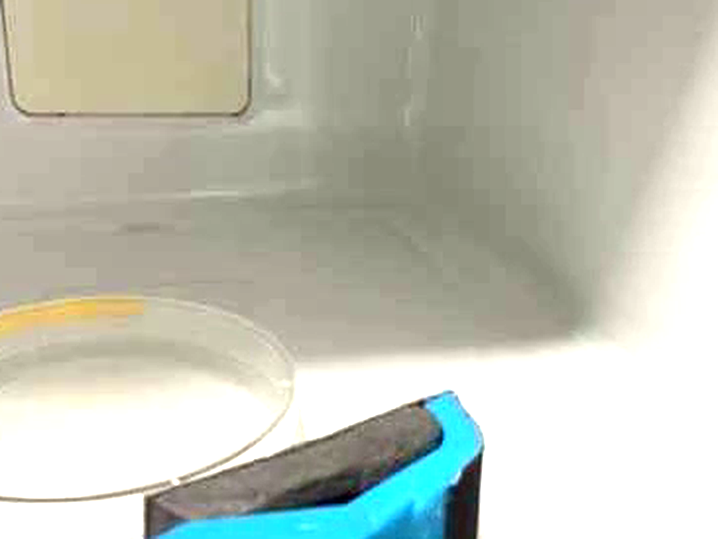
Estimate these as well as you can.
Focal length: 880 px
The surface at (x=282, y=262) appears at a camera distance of 0.366m.
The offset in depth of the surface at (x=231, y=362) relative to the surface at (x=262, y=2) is -0.165m.
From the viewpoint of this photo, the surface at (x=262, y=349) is 0.242m away.
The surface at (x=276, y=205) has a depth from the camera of 0.440m.
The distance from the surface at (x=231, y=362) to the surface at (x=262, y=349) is 0.014m.
